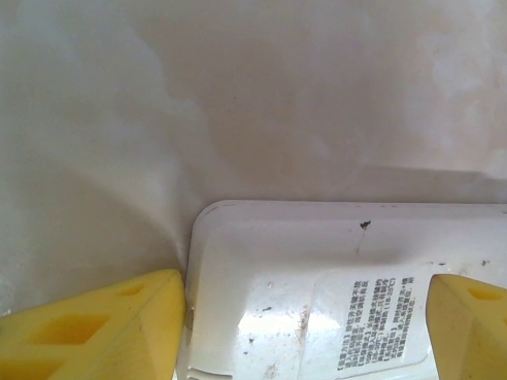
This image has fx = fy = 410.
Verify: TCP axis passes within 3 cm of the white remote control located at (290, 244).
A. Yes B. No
A
